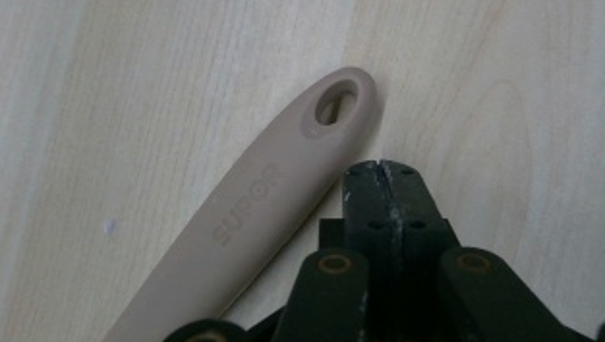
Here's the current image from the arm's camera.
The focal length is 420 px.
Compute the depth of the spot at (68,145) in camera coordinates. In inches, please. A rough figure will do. approximately 5 in
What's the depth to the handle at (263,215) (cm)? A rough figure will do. approximately 12 cm
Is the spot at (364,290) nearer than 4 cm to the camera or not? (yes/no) no
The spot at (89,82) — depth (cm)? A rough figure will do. approximately 14 cm
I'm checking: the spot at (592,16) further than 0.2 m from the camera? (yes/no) no
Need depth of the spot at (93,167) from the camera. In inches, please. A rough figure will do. approximately 5 in
